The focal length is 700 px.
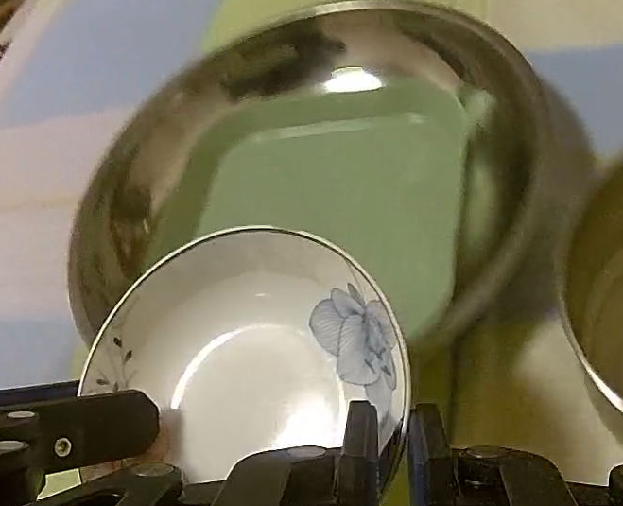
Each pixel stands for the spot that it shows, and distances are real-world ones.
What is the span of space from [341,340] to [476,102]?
152 mm

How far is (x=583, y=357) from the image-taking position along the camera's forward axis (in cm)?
17.6

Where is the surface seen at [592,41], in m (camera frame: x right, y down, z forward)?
(0.131, -0.101, 0.304)

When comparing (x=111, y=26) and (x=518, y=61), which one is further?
(x=111, y=26)

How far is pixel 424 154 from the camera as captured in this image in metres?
0.30

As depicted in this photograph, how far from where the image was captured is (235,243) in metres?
0.18

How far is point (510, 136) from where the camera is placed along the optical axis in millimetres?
259

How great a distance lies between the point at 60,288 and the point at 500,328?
0.22m

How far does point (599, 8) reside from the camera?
0.32 metres

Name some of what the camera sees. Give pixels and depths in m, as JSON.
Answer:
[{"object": "wide steel basin", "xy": [147, 183], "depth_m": 0.332}, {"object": "green square plate", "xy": [336, 183], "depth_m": 0.310}, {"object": "blue flower", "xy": [354, 334], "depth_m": 0.166}]

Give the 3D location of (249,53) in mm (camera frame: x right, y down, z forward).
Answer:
(-32, -99, 343)

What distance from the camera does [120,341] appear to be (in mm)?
187

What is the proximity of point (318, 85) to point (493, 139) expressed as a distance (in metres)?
0.10

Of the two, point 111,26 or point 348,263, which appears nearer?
point 348,263

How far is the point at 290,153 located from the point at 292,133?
0.01 m

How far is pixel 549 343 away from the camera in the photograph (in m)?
0.23

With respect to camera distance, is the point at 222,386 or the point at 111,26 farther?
the point at 111,26

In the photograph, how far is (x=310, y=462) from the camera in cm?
10.0
